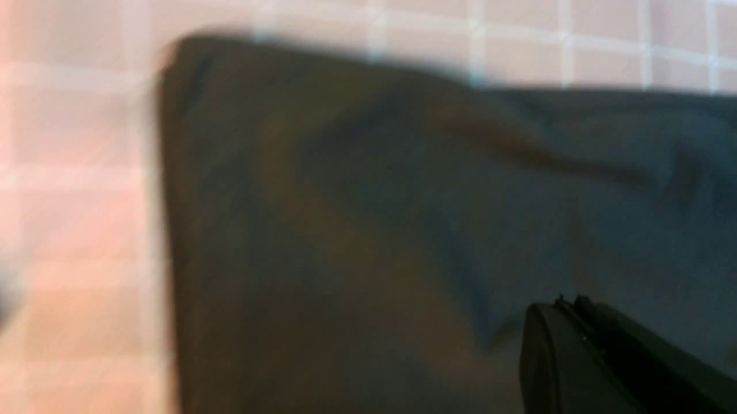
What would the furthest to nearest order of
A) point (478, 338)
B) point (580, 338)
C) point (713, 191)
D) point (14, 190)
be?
1. point (713, 191)
2. point (478, 338)
3. point (14, 190)
4. point (580, 338)

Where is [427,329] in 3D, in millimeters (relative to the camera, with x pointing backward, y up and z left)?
(-232, -52, -25)

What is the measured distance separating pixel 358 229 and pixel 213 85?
83mm

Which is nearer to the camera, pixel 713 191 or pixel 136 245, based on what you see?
pixel 136 245

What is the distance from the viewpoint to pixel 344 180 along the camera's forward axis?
22.1cm

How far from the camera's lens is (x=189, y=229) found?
205 millimetres

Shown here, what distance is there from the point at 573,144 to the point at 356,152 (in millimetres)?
107

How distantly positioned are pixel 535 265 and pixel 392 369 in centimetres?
8.4

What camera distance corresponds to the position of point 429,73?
0.233 meters

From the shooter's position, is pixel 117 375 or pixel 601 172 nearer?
pixel 117 375

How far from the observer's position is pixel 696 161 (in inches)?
10.64

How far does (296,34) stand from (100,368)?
0.153 meters

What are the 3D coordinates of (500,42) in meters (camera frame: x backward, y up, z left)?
(-0.244, 0.080, -0.061)

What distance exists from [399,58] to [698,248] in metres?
0.187

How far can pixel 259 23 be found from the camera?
213 millimetres

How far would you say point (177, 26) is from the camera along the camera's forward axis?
204mm

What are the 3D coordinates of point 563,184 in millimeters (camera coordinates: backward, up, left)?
(-250, 14, -93)

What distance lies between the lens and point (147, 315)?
20.3cm

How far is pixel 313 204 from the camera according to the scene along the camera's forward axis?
0.217m

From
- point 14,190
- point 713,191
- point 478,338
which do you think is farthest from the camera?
point 713,191

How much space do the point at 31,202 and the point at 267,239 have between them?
86mm

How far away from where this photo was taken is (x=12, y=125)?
0.189 m

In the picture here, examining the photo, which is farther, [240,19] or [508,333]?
[508,333]
